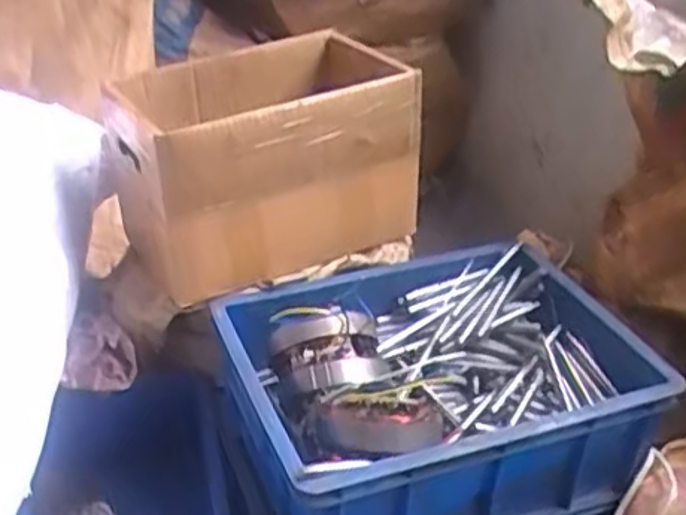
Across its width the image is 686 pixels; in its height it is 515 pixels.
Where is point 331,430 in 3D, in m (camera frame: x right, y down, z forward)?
(-0.011, 0.164, 0.814)

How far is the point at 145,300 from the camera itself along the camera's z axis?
95.4 cm

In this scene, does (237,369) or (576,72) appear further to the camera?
(576,72)

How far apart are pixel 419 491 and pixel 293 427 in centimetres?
16.9

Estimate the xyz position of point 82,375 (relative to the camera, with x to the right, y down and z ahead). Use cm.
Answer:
(-29.7, 13.4, 95.9)

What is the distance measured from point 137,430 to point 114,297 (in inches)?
9.74

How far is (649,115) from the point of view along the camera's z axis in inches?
43.31

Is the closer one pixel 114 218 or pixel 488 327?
pixel 488 327

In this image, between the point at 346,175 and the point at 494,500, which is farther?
the point at 346,175

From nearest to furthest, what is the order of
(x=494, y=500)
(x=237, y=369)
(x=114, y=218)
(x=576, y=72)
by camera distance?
(x=494, y=500) < (x=237, y=369) < (x=114, y=218) < (x=576, y=72)

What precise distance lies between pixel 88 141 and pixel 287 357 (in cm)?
38.4

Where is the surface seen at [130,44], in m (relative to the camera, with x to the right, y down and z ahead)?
(-0.369, -0.369, 1.483)

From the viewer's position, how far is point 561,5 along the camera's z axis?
160.9cm

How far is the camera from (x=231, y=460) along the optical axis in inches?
37.74

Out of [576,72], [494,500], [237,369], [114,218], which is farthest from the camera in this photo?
[576,72]

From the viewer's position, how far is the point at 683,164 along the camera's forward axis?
1.113 metres

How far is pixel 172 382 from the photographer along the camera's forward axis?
111.9cm

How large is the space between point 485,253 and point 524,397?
21.6 centimetres

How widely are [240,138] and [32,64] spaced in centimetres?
70.2

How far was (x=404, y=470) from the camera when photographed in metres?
0.753

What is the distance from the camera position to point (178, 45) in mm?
1438

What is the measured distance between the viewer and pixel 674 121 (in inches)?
42.12

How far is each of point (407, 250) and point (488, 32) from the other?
2.681 feet
